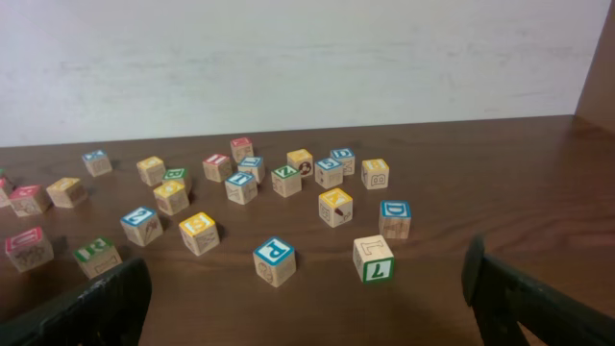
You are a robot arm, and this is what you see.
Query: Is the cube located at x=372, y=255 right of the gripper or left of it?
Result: right
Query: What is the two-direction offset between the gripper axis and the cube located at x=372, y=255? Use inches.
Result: right: 2.4 and down: 4.7
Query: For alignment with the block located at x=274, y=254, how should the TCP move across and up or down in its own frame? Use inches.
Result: left: 1.2 and down: 4.8
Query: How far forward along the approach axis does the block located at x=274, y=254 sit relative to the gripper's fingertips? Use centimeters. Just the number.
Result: 16.4
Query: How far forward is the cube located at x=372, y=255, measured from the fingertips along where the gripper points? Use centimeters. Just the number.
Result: 16.1
